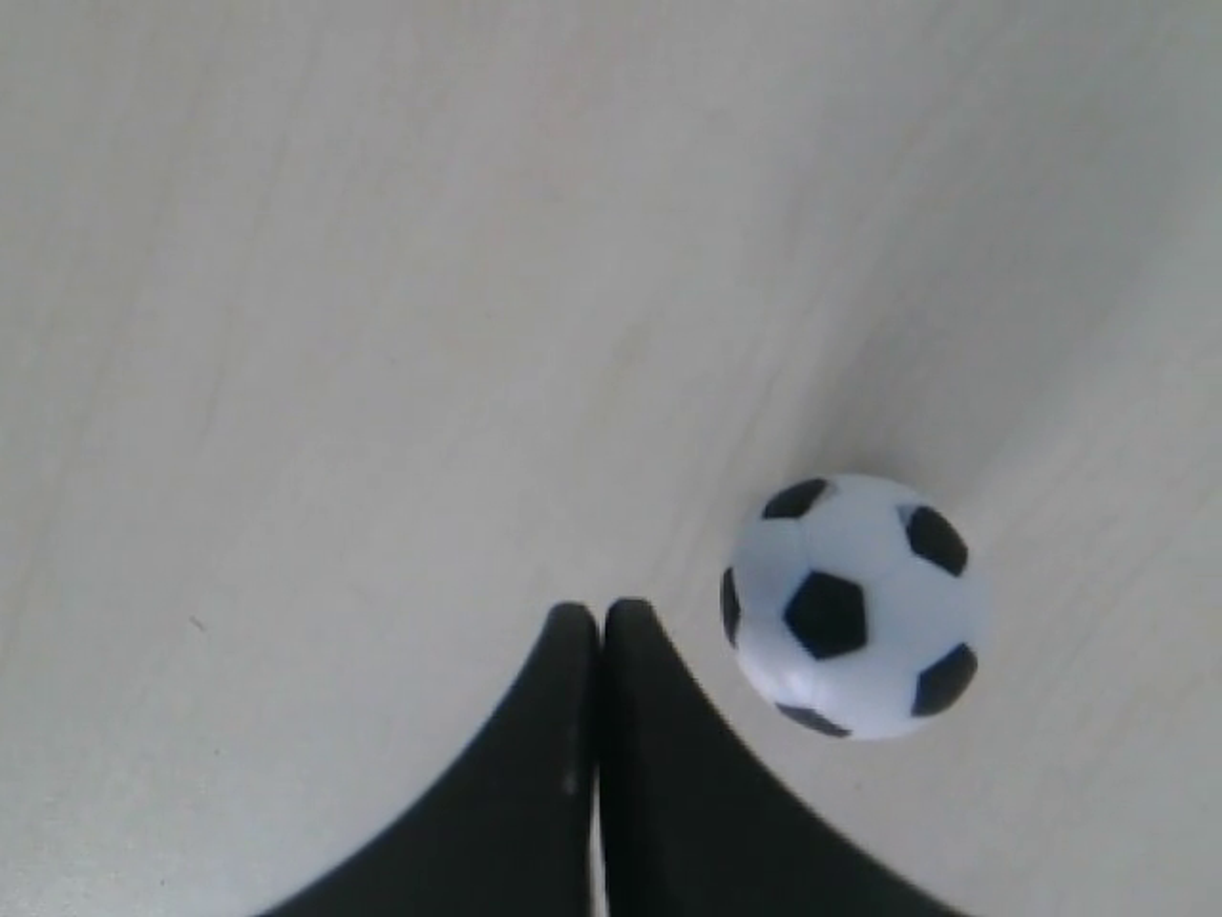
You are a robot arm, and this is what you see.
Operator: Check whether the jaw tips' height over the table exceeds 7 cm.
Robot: No.
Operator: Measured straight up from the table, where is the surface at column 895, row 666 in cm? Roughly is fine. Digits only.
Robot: 3
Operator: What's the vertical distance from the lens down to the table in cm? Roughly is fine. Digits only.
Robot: 13
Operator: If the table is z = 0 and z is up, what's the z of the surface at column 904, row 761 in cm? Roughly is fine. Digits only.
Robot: 0
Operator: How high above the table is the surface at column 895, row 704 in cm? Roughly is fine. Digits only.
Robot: 3
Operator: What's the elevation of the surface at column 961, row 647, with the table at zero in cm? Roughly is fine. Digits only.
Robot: 3
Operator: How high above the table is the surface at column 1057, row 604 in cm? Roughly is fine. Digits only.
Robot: 0
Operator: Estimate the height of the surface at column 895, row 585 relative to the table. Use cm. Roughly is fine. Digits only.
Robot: 3
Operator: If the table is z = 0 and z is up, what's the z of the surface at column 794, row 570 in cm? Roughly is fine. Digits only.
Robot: 3
